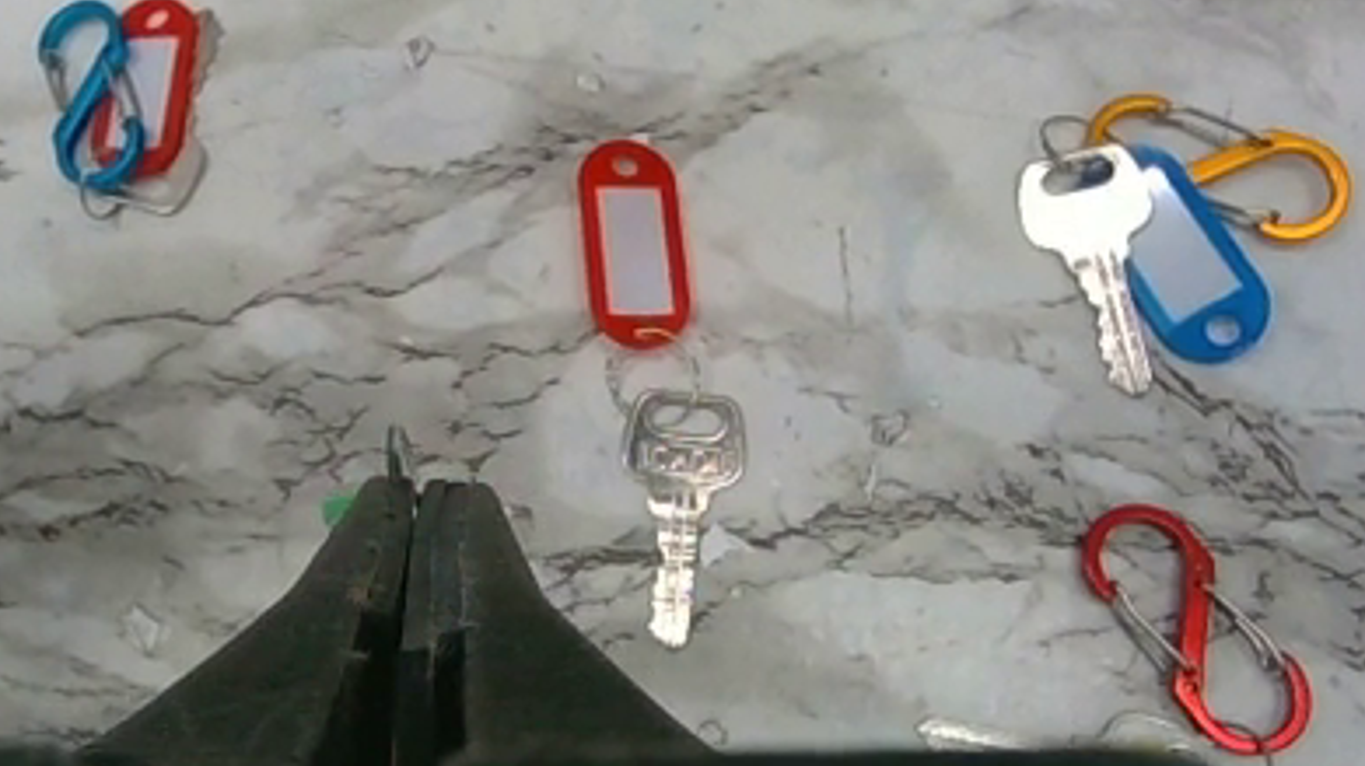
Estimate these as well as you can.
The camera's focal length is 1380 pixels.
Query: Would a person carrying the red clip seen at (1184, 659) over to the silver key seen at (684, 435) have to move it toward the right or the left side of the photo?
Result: left
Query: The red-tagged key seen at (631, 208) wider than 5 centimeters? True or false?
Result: False.
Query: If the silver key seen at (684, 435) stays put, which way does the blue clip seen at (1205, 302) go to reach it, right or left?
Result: left
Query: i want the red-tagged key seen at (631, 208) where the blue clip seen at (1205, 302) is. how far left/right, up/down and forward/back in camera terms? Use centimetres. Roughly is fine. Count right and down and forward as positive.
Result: +11, +2, -3
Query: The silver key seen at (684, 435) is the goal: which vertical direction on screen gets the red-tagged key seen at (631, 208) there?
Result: down
